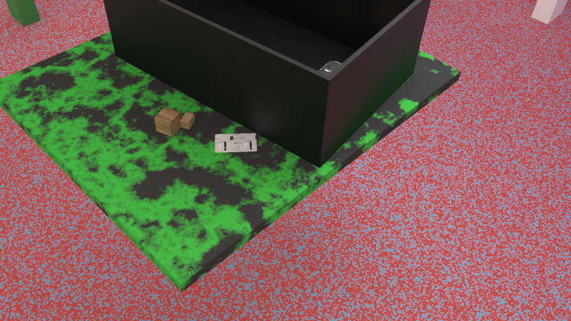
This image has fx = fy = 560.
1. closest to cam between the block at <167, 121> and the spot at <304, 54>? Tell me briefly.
Closer: the block at <167, 121>
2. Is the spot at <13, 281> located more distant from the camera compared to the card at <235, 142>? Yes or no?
Yes.
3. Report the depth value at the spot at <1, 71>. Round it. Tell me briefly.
Roughly 2.6 metres.
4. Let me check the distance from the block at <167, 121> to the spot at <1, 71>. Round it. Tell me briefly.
I get 1.9 metres.
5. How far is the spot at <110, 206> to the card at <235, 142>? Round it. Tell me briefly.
About 0.3 metres apart.
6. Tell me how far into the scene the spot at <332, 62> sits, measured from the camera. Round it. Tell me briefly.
Around 1.2 metres.
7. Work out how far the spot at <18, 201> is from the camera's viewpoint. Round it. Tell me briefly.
It's about 2.1 metres away.
